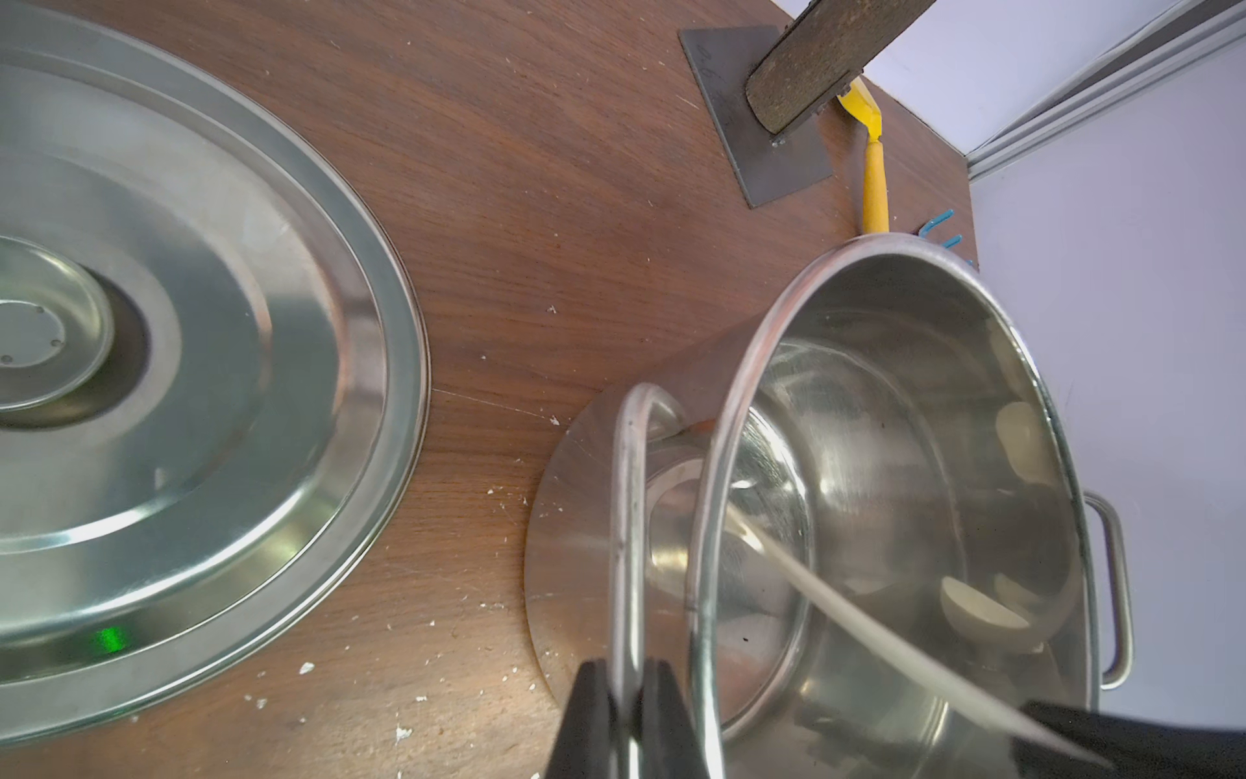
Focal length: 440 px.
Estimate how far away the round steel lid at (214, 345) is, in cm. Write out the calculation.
Actual size ≈ 25.2 cm
Edge pixels: (214, 78), (214, 674)
Apparent size = 674 - 78 = 596 px
Distance = focal length × actual size / apparent size = 440 × 25.2 / 596 = 18.6 cm
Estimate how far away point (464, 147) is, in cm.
27.7
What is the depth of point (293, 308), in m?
0.209
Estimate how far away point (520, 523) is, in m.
0.258
